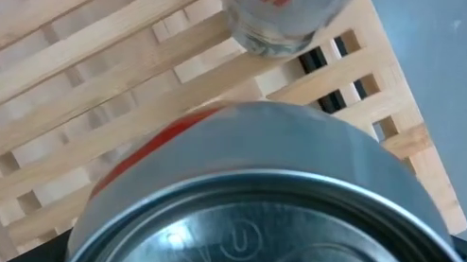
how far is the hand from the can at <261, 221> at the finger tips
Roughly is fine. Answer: 6cm
